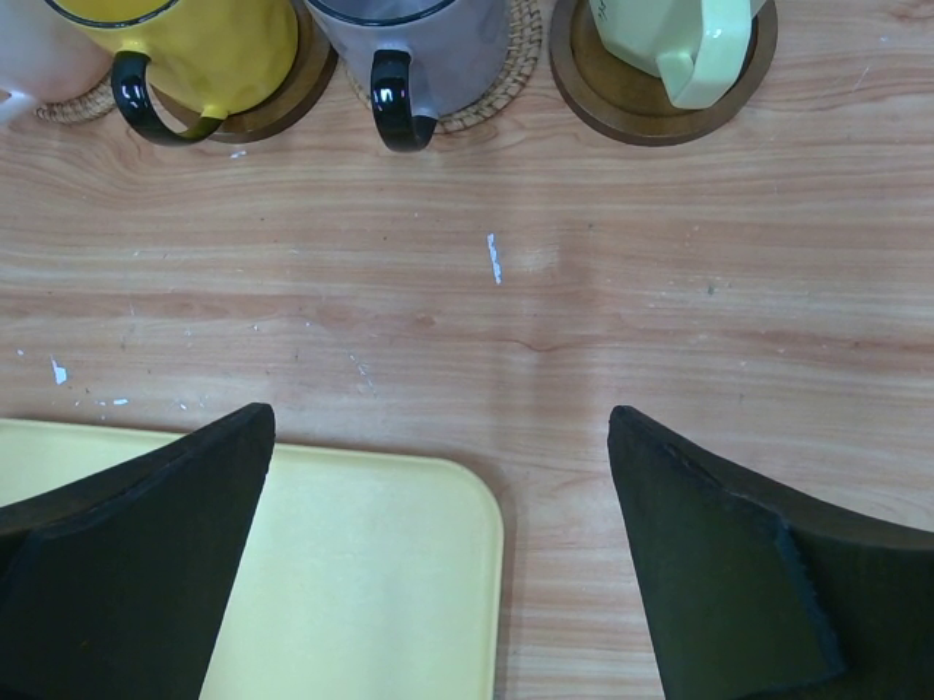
- Need depth of the dark coaster at (623, 102) from the camera. Round it. Reply in plain English.
- The dark coaster at (623, 102) appears at a camera distance of 11 inches.
- How far must the end effector move forward until its tips are level with the woven coaster at (527, 35)? Round it. Reply in plain English.
- The approach-axis offset between the TCP and the woven coaster at (527, 35) is 9 inches.
- how much to nudge the hand left or right for the dark coaster at (623, 102)
Round it. Reply in plain English.
- The horizontal offset in the image from the tool tip to the dark coaster at (623, 102) is 3 inches right.
- With respect to the gripper, is the woven coaster at (527, 35) located on the left or on the right? Reply in plain English.
- The woven coaster at (527, 35) is positioned to the gripper's right.
